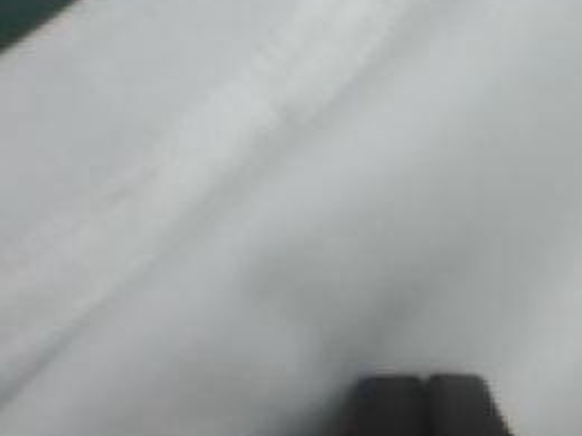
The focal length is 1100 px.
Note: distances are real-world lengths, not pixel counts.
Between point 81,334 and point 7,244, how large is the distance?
0.01 metres

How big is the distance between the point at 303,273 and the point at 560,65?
0.124 feet

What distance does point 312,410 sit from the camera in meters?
0.12

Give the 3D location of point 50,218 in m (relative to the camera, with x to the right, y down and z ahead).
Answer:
(-0.025, 0.000, 0.122)

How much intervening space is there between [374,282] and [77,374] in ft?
0.11

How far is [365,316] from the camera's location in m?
0.12

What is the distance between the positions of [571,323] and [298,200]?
0.04 metres

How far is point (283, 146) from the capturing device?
12.2 centimetres

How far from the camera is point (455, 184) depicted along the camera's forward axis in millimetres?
123

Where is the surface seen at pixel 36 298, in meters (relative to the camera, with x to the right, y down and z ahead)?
(-0.026, 0.008, 0.121)

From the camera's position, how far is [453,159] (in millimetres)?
122

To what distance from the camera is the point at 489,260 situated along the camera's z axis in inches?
4.96

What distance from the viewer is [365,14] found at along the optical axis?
0.12 m

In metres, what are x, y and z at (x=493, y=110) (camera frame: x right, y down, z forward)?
(0.023, -0.012, 0.122)

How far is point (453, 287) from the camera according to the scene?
0.13 metres

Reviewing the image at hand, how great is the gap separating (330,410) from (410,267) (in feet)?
0.06

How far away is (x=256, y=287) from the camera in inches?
4.71
